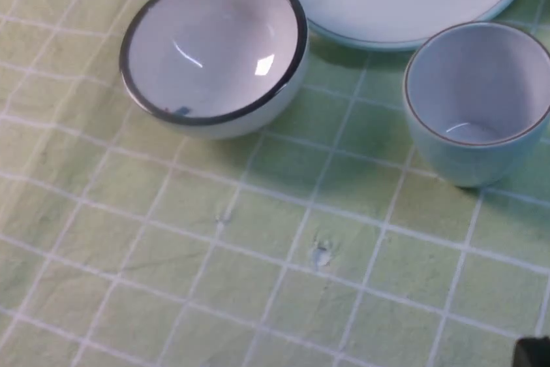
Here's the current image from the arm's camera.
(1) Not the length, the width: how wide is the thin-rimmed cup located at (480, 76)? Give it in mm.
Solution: 79 millimeters.
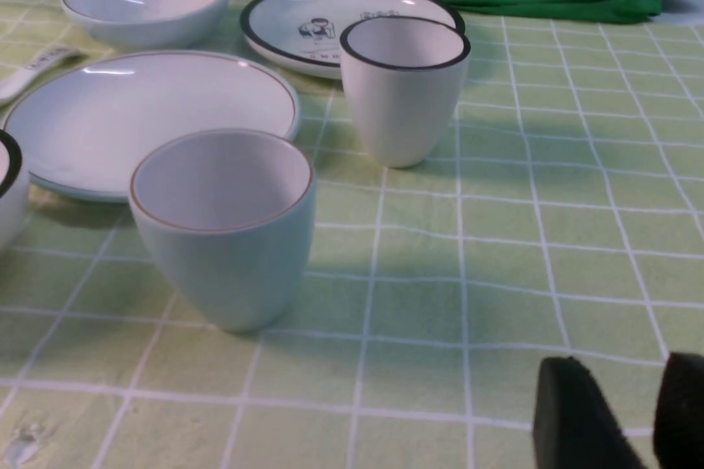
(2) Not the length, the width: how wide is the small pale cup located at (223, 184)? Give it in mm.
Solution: 67 millimeters.
